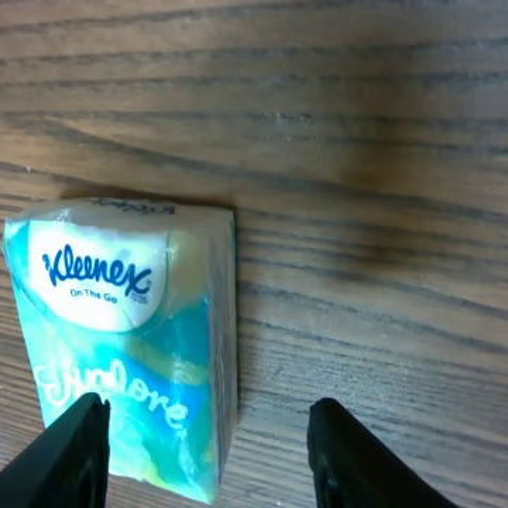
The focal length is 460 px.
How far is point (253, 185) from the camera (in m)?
0.114
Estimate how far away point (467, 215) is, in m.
0.102
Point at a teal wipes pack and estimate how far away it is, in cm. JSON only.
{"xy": [120, 263], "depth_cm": 10.0}
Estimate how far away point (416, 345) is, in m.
0.117
